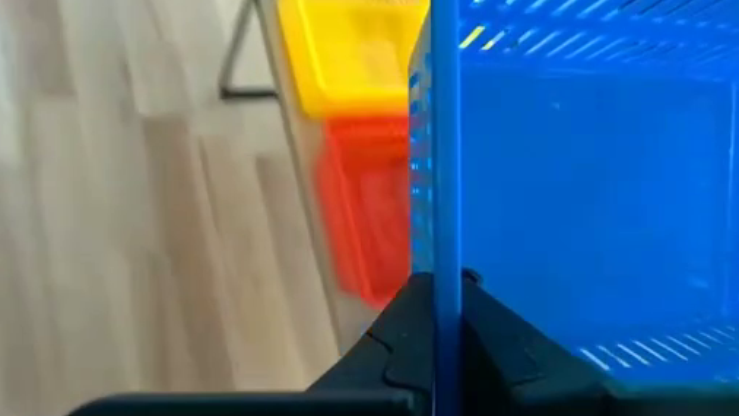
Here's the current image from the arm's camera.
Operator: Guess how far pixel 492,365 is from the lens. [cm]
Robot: I'd say 6.6 centimetres.
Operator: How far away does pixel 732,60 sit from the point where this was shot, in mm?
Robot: 186 millimetres or so.
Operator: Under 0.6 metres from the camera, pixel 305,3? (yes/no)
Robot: Yes.
